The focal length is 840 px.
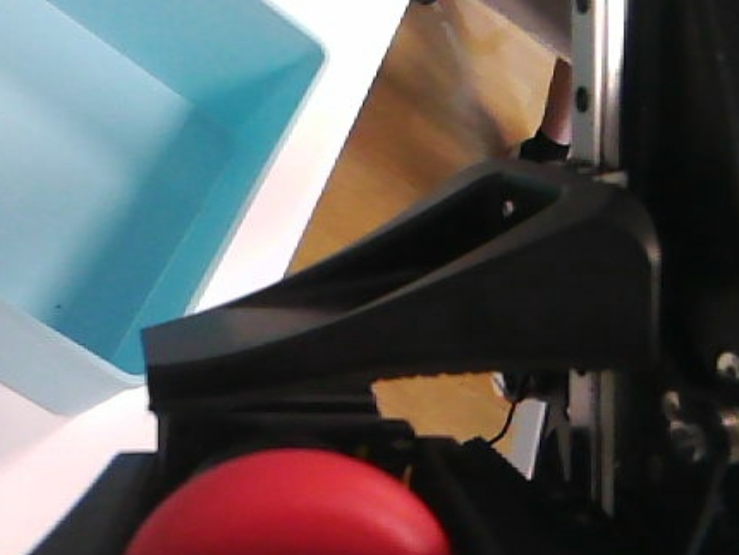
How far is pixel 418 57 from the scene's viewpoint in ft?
5.882

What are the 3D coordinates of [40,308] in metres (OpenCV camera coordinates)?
(-0.176, 0.017, 0.441)

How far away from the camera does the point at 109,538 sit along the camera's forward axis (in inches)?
3.70

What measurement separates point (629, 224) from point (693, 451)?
0.040m

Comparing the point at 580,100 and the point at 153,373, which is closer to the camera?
the point at 153,373

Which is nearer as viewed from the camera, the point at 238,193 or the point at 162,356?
the point at 162,356

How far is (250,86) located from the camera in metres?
0.517

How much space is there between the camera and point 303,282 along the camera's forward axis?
5.89 inches

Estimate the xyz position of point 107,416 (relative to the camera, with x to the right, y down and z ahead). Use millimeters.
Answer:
(-139, 74, 439)

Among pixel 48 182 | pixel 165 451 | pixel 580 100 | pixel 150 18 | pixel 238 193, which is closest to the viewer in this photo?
pixel 165 451

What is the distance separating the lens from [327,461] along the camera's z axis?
0.102 m

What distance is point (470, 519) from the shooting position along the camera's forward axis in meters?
0.101

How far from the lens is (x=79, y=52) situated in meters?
0.513

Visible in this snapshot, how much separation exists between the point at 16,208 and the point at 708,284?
404 mm

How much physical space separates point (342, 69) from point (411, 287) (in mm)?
524

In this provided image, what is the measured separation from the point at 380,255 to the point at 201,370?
0.137 feet

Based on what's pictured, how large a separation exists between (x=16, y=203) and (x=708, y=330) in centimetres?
40.6

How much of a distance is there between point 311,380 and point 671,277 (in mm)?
61

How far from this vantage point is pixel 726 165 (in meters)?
0.129

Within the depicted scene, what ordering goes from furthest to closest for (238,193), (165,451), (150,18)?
(150,18) > (238,193) > (165,451)

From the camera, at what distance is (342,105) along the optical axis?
0.619 m

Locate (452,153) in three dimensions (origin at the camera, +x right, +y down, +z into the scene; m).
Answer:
(0.169, -0.252, 1.736)

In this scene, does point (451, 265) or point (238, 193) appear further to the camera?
point (238, 193)
